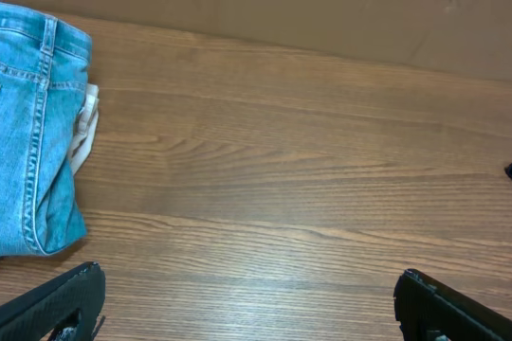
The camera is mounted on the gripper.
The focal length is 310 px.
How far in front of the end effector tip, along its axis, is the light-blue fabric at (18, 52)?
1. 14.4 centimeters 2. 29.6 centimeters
2.
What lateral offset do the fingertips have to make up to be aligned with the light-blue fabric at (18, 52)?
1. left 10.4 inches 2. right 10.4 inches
1.
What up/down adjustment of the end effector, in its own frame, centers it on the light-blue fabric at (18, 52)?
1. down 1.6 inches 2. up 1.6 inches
2.
